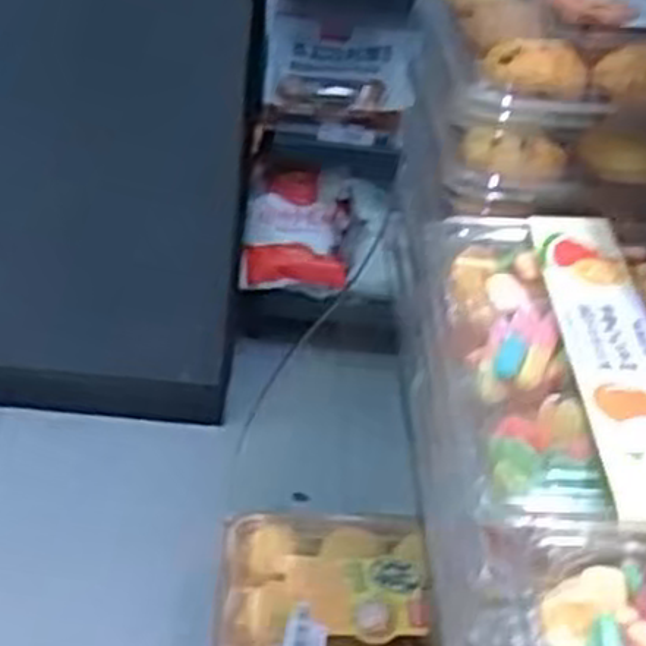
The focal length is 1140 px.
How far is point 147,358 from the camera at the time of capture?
186.3cm

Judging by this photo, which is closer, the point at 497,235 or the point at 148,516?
the point at 497,235

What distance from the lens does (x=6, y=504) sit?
6.342 ft

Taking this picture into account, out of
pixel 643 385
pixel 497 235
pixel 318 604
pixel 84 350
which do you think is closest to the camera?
pixel 643 385

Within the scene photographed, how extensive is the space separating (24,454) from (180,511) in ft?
0.940

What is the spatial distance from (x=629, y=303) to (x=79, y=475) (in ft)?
5.034

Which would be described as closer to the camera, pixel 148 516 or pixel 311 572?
pixel 311 572

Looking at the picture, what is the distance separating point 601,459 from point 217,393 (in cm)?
143.9

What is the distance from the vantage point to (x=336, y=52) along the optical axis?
1.885 m

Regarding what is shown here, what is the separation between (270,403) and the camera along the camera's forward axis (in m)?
1.900

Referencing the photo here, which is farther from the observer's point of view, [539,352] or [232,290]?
[232,290]

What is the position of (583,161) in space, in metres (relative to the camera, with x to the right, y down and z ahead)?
(0.136, -0.085, 0.599)

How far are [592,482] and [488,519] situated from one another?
0.144 feet

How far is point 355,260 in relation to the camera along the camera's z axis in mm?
1992

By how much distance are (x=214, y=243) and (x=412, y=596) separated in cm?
113.5

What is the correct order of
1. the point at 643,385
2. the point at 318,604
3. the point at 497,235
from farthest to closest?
the point at 318,604, the point at 497,235, the point at 643,385

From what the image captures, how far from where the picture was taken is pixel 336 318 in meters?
1.963

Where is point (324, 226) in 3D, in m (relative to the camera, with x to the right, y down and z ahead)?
(0.002, -0.172, 2.012)

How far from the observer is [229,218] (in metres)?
1.968

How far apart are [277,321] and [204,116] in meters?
0.418

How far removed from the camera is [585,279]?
53.8 centimetres

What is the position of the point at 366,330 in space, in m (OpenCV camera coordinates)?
(0.075, 0.012, 1.959)

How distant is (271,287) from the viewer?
1992 mm
